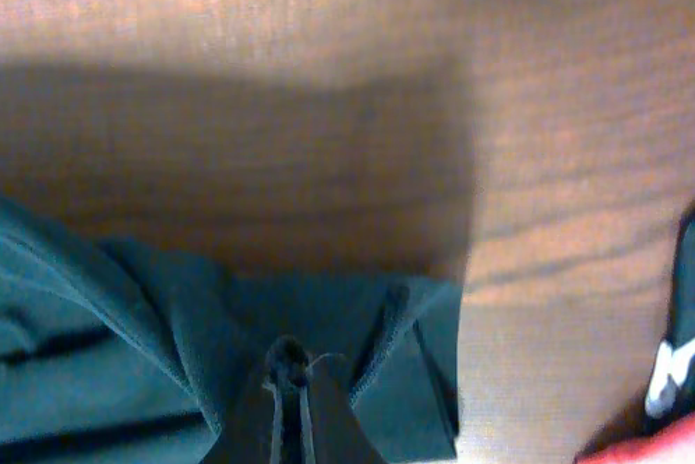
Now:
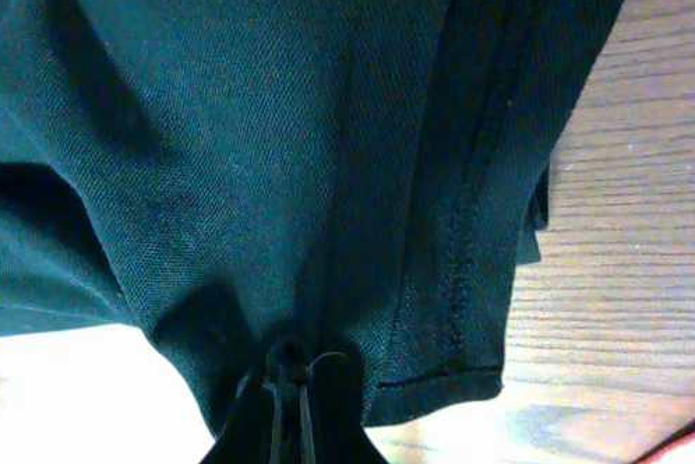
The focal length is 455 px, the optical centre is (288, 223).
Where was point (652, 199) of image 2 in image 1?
[506, 419]
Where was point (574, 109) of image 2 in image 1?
[454, 367]
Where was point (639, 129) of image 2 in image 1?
[489, 380]
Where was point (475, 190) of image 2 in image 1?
[406, 409]
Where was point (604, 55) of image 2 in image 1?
[463, 342]
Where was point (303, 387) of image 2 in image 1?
on the gripper
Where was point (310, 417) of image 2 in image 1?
on the gripper
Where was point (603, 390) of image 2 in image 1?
out of view
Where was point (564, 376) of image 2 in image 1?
out of view
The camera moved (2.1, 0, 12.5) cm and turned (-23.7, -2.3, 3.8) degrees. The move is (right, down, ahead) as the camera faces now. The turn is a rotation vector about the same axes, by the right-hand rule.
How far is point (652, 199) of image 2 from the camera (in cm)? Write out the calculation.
Same point in image 1: (506, 419)
Lens distortion: small
Corrected for the turn = (506, 419) rotated by (23.7, 2.3, -3.8) degrees = (517, 207)
Shift in x = 517 - 652 = -135 px
Pixels from centre = 517 - 288 = 229 px
Depth = (focal length * move right - pixels from centre * move ahead) / shift = (455 * 2.1 - 229 * 12.5) / (-135) = (955.5 - 2862.5) / (-135) = -1907 / (-135) = 14.1 cm
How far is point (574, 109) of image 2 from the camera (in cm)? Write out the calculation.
Same point in image 1: (454, 367)
Lens distortion: small
Corrected for the turn = (454, 367) rotated by (23.7, 2.3, -3.8) degrees = (471, 163)
Shift in x = 471 - 574 = -103 px
Pixels from centre = 471 - 288 = 183 px
Depth = (focal length * move right - pixels from centre * move ahead) / shift = (455 * 2.1 - 183 * 12.5) / (-103) = (955.5 - 2287.5) / (-103) = -1332 / (-103) = 12.9 cm
